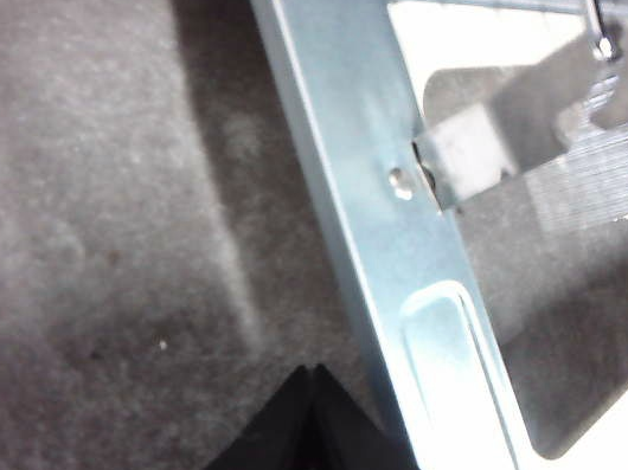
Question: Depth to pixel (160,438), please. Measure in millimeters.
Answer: 107 mm

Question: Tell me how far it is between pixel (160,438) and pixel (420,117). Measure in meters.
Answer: 0.08 m

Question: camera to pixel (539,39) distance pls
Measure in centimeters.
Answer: 22 cm

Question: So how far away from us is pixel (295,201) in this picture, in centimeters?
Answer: 14 cm

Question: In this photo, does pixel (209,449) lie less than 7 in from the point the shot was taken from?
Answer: yes

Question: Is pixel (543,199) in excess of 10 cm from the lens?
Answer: yes

